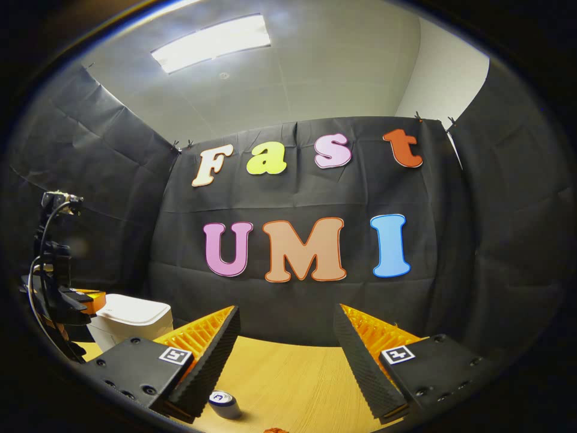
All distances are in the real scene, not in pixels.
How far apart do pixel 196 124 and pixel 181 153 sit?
1505 millimetres

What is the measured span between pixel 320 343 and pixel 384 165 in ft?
3.232

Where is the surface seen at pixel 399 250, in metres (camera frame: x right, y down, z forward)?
(0.462, 0.146, 0.714)

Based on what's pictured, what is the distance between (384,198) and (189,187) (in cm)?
117.3

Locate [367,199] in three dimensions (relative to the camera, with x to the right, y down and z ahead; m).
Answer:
(0.352, -0.090, 0.835)

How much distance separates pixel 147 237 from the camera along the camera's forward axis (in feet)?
3.613

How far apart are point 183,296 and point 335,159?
1.190 meters

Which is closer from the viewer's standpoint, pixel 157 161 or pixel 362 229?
pixel 362 229

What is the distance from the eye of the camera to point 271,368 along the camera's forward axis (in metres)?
0.494

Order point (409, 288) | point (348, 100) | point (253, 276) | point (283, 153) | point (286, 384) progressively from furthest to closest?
point (348, 100)
point (283, 153)
point (253, 276)
point (409, 288)
point (286, 384)

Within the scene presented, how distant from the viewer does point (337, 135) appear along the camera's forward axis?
1028mm

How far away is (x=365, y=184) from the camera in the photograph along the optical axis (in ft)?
2.834

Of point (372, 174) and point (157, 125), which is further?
point (157, 125)

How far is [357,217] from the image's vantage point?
0.822m

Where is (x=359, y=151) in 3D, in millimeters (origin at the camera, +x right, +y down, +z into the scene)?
(367, -393, 942)

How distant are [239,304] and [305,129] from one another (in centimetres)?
117.1

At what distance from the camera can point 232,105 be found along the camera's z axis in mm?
2204

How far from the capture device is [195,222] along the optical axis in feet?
3.551

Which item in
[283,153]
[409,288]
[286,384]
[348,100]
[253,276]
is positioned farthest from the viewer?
[348,100]

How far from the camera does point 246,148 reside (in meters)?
1.205

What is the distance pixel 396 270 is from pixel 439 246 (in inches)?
9.40

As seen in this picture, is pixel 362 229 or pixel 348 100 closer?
pixel 362 229

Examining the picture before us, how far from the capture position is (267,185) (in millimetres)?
1033
